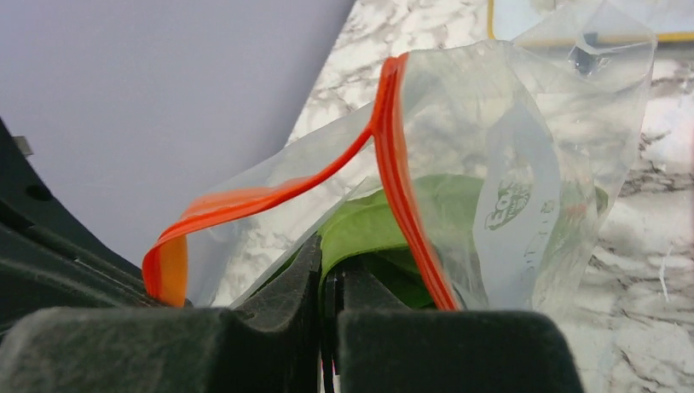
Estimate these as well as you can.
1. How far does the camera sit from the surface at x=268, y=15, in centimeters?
approx. 63.5 centimeters
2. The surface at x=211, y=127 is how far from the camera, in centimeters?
approx. 60.0 centimeters
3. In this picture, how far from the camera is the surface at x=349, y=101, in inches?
approx. 22.9 inches
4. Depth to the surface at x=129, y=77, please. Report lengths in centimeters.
approx. 51.0 centimeters
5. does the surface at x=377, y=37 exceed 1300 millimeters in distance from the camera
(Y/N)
N
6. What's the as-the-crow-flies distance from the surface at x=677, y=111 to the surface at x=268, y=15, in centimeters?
approx. 58.1 centimeters
